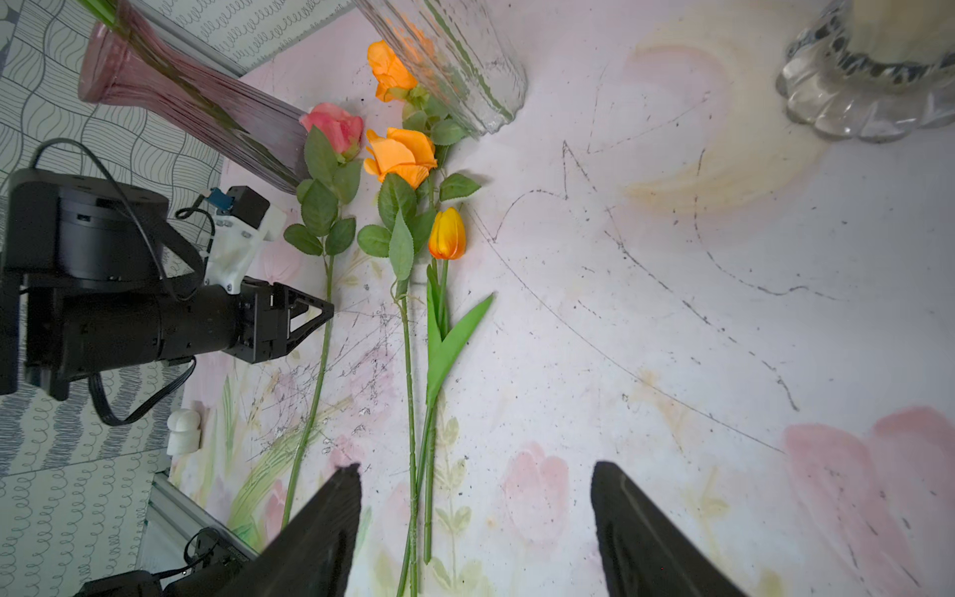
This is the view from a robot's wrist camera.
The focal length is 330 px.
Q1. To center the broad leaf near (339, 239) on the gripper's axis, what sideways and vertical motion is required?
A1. Left by 6.5 inches, down by 1.6 inches

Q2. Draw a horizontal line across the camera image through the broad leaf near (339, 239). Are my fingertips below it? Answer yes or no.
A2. Yes

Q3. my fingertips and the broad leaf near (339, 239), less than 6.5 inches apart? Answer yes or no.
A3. No

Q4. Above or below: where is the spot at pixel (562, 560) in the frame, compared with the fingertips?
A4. Below

